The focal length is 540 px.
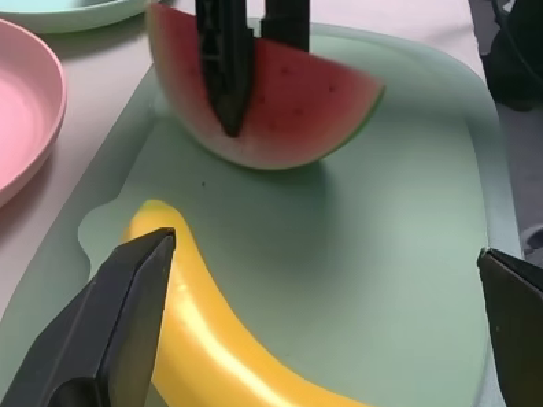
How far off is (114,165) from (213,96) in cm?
6.6

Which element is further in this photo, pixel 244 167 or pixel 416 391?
pixel 244 167

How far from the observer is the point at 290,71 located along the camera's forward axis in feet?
0.81

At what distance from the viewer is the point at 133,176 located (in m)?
0.28

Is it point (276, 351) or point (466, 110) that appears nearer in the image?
point (276, 351)

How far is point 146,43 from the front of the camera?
36.6cm

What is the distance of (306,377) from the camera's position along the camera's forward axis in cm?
20.7

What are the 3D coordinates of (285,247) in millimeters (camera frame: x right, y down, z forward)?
(7, 21, 252)

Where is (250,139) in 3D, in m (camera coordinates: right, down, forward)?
(-0.010, -0.031, 0.269)

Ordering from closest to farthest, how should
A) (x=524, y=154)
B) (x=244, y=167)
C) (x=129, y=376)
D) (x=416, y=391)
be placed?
(x=129, y=376), (x=416, y=391), (x=244, y=167), (x=524, y=154)

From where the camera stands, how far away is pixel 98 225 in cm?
25.5

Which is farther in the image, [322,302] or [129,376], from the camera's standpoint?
[322,302]

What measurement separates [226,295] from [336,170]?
9.7 centimetres

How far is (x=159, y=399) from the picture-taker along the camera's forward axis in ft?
0.65

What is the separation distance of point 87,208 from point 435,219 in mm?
171

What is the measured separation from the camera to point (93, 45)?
14.26 inches

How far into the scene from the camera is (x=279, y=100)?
0.833 ft

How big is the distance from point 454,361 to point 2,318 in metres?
0.18

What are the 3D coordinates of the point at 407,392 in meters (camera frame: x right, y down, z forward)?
(0.052, 0.073, 0.204)

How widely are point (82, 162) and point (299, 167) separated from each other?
11.4 cm

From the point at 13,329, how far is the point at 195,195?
0.334ft

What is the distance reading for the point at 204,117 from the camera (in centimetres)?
27.8

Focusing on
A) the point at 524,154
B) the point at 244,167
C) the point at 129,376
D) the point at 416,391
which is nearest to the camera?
the point at 129,376
